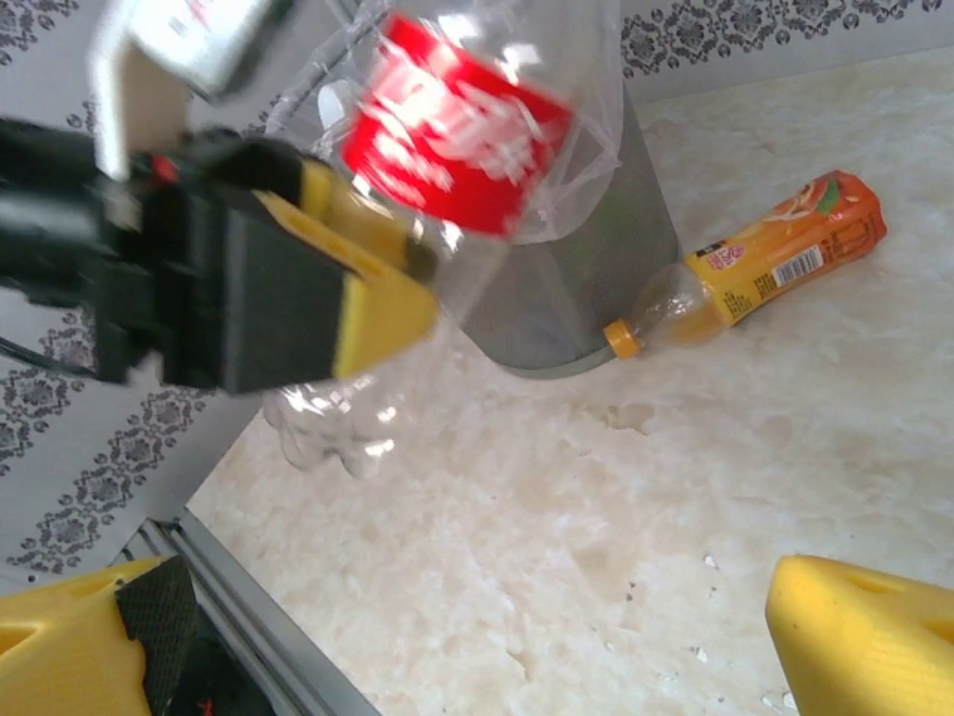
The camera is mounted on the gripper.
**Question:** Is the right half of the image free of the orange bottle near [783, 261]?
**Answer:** no

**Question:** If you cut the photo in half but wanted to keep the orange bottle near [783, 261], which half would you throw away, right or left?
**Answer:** left

